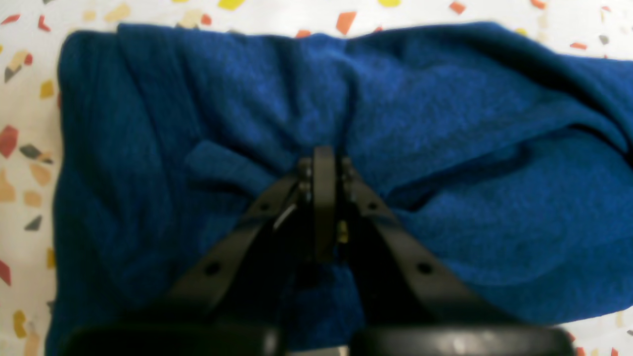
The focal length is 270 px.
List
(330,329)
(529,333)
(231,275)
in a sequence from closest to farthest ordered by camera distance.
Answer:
(529,333), (231,275), (330,329)

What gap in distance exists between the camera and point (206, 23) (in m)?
0.130

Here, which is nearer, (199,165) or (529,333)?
(529,333)

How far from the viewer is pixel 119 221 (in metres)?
0.114

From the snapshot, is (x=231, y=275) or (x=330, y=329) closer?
(x=231, y=275)

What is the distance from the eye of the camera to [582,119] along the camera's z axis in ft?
0.406

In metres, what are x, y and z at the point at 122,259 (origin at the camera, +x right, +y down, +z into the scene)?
(-0.082, 0.033, 0.110)

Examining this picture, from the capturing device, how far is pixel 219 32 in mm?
129

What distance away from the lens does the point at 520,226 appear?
11.8cm

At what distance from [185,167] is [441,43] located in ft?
0.434

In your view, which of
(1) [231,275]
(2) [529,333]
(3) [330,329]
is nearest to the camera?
(2) [529,333]

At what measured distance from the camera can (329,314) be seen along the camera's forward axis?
113mm

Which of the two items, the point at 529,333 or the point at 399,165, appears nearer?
the point at 529,333

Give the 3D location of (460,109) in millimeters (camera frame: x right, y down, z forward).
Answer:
(65, -34, 125)

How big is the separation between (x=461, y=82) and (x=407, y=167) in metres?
0.051

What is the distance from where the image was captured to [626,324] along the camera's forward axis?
0.145 meters

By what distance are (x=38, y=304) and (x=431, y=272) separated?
0.162m

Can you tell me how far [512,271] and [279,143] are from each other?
0.117 metres

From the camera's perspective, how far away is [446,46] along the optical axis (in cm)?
12.9

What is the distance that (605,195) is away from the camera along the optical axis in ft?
0.421

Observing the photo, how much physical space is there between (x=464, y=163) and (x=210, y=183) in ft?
0.369

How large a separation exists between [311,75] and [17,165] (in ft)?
0.452

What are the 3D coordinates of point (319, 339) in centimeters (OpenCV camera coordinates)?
(-0.1, 6.7, 11.3)
